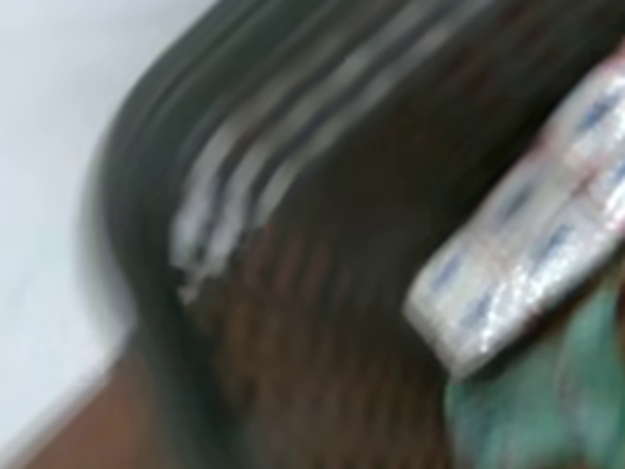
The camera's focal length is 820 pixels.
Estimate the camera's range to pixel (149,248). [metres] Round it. 0.34 m
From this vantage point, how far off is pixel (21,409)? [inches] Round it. 28 in
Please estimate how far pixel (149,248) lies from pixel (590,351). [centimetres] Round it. 21 cm
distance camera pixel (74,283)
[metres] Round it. 0.62 m
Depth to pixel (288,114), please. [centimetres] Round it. 38 cm
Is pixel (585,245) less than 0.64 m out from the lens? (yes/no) yes
